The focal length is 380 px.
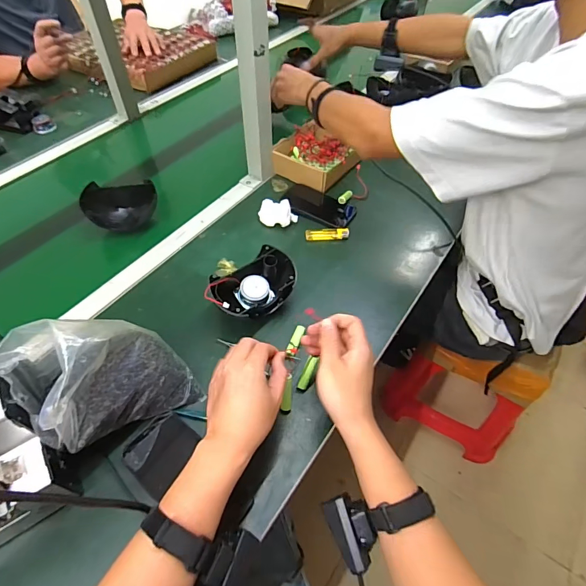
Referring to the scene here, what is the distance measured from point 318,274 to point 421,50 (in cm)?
61.5

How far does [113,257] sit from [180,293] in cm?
24.0

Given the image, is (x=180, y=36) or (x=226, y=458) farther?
(x=180, y=36)

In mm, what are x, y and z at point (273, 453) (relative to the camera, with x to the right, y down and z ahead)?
(-25, 203, 492)

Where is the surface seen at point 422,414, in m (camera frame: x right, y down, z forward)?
(0.378, 0.354, 1.136)

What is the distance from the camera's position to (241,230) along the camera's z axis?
2.351 feet

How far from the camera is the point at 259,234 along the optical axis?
0.712 m

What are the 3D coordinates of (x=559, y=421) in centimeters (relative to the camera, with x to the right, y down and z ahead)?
(83.2, 40.1, 122.4)

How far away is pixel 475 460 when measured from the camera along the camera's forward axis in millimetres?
1144

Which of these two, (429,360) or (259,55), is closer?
(259,55)

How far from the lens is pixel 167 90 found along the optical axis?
1.056 meters

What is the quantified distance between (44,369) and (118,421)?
0.337ft

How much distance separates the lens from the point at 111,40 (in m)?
0.837

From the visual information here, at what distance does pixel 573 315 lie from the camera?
81.8cm

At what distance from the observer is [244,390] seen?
41.4 centimetres

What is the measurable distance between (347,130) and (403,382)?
76.2cm

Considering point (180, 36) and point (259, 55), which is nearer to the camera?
point (259, 55)

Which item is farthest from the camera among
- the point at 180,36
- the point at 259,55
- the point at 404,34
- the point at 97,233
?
the point at 180,36

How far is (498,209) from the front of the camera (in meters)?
0.640

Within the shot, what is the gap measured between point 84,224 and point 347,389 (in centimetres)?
62.1

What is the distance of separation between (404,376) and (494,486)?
0.395m

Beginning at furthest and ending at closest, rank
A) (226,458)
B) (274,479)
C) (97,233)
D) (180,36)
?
1. (180,36)
2. (97,233)
3. (274,479)
4. (226,458)

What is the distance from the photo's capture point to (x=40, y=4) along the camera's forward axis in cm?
112.4
